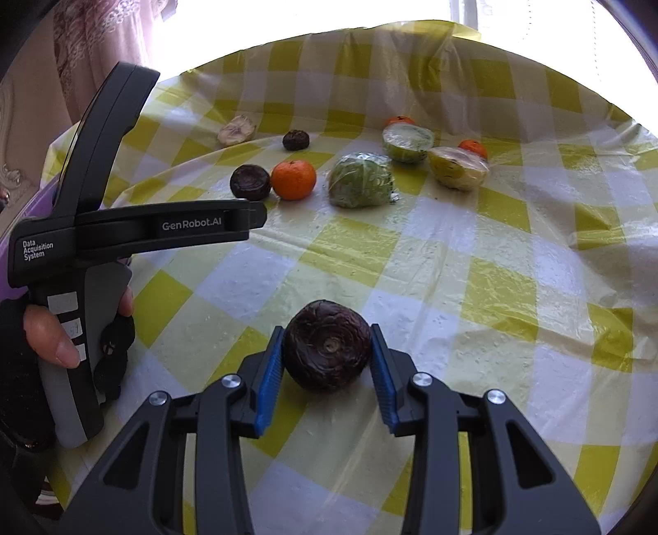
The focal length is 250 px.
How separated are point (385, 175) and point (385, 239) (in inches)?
2.29

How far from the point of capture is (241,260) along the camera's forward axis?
18.4 cm

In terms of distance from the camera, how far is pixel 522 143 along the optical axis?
8.96 inches

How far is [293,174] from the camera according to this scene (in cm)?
21.0

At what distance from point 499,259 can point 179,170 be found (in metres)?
0.41

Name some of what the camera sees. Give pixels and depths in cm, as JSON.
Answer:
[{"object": "worktop", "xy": [473, 264], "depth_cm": 15.9}, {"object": "dark wrinkled fruit", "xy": [328, 345], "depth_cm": 10.5}]

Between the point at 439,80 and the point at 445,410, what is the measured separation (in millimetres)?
370

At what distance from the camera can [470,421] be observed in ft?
0.20

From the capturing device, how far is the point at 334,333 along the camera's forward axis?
0.11m

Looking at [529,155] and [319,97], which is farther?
[319,97]

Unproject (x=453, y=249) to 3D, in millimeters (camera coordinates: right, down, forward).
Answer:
(91, -16, 169)

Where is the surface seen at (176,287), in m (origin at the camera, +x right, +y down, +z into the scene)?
(-0.119, 0.013, 0.174)

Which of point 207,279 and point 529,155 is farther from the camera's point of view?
point 529,155

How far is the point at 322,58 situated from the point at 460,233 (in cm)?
31.9

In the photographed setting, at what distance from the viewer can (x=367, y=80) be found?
0.923 ft

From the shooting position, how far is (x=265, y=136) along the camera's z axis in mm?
357

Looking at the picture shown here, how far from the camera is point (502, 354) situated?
115mm

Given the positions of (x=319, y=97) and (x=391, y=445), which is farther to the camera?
(x=319, y=97)
